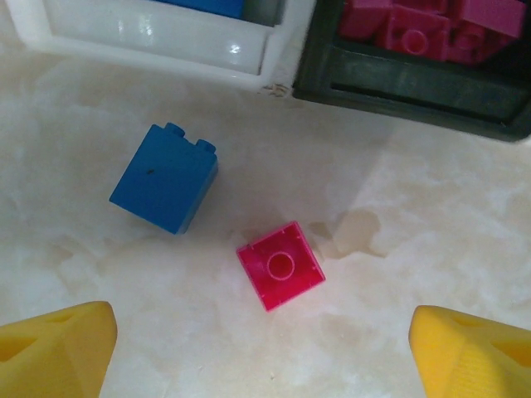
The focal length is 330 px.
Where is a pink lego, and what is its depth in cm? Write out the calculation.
Location: (279, 263)
Edges: (250, 281), (310, 251)
Apparent size = √((310 - 250)² + (281 - 251)²) = 67 px
Real size ≈ 3.1 cm
Depth = focal length · real size / apparent size = 330 · 3.1 / 67 = 15.3 cm
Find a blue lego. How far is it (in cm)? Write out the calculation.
Location: (167, 180)
Edges: (145, 218), (187, 141)
Apparent size = √((187 - 145)² + (218 - 141)²) = 88 px
Real size ≈ 3.8 cm
Depth = focal length · real size / apparent size = 330 · 3.8 / 88 = 14.2 cm
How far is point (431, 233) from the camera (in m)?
0.18
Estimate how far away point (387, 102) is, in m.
0.15
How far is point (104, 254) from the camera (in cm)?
16.4
